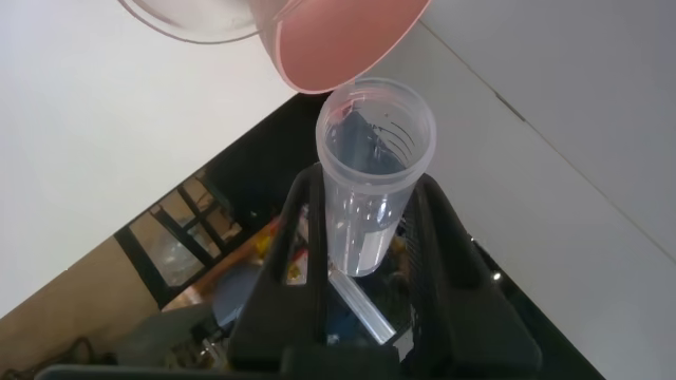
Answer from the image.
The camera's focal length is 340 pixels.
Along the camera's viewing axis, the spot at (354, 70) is 273 millimetres out.
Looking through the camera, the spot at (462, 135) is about 493 millimetres away.
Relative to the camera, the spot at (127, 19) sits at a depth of 192 millimetres.
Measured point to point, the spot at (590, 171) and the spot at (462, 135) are 177 millimetres apart.
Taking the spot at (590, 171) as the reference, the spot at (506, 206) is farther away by 161 millimetres.
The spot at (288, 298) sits 79 millimetres from the camera.
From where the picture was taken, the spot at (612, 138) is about 301 millimetres away.
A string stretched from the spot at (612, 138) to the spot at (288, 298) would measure 347 millimetres.
